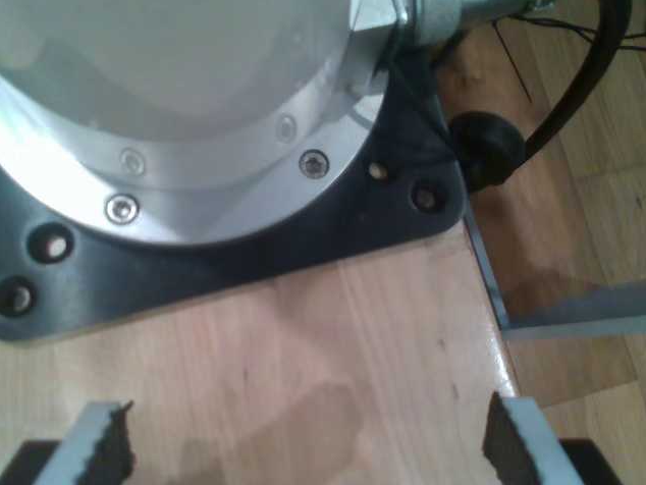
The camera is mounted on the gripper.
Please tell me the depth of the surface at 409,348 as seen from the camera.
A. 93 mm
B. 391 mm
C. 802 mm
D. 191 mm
D.
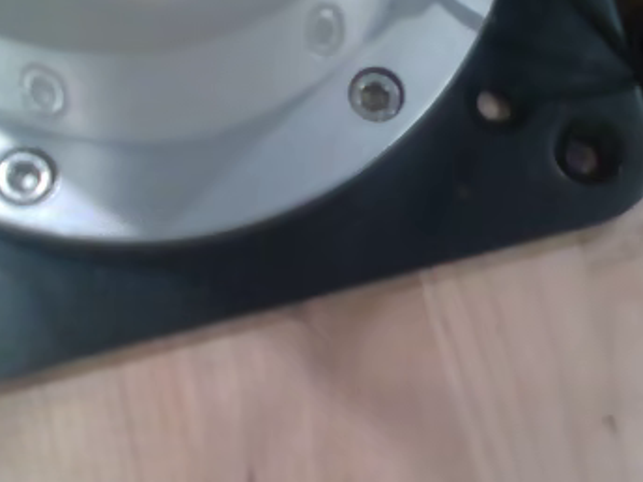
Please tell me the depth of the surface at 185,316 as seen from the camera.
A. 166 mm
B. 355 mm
A.
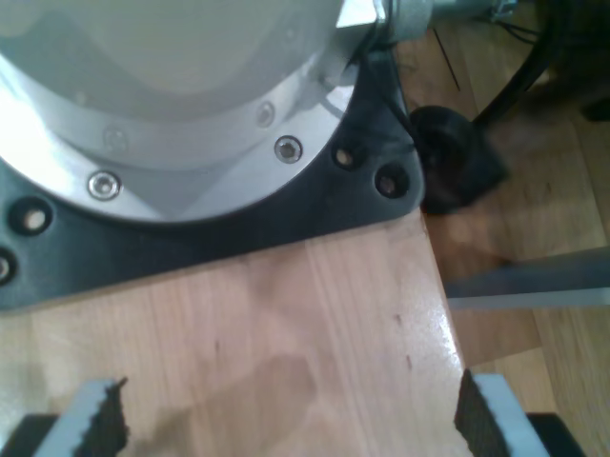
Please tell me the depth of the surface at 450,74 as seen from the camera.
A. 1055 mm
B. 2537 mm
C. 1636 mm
A.
